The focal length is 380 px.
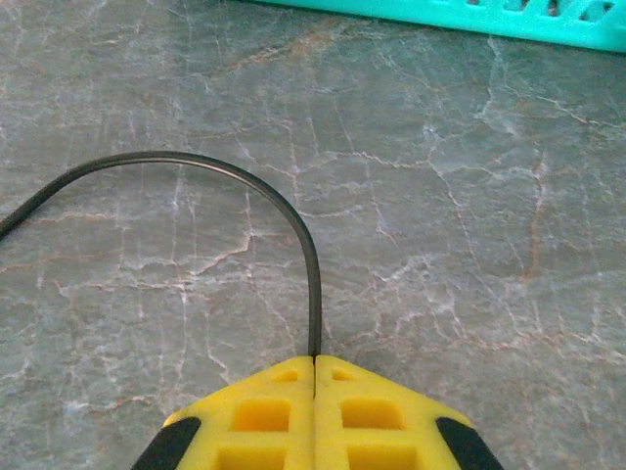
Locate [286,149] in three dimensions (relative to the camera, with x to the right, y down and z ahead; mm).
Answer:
(-10, -25, 118)

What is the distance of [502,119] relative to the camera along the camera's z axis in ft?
0.391

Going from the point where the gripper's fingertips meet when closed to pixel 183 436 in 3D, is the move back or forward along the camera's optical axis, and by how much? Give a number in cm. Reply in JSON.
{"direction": "back", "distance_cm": 3.5}

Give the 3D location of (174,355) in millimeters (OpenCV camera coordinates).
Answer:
(-37, 32, 99)

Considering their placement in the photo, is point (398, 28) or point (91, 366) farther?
point (398, 28)

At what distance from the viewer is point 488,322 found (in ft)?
0.326

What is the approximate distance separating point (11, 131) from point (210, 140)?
0.219 ft

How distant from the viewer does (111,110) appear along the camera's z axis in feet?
0.411

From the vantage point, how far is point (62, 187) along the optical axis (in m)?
0.114

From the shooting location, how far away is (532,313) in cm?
10.0

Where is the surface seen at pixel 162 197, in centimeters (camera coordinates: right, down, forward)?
(-4.6, -1.0, 11.4)

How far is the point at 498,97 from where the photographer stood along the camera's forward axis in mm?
122

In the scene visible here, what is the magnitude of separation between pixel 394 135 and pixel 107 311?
9.8 centimetres

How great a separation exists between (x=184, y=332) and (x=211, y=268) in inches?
0.72

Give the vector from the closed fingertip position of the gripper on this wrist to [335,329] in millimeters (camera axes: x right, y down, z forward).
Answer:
(4, -10, 7)

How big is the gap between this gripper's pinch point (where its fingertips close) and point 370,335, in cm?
1.7

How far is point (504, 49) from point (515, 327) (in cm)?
9.2

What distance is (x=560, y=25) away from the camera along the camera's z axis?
0.114m

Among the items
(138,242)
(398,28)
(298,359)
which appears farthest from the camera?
(398,28)

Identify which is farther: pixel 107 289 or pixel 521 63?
pixel 521 63

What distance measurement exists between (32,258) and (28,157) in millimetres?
35

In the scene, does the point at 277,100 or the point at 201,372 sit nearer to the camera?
the point at 201,372

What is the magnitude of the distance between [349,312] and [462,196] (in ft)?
0.155

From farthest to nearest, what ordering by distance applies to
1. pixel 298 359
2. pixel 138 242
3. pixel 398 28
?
pixel 398 28, pixel 138 242, pixel 298 359

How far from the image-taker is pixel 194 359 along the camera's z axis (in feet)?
0.324

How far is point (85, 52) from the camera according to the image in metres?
0.134

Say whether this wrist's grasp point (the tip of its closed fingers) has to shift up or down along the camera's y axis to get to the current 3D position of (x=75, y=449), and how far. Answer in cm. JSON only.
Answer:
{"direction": "down", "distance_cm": 1.8}
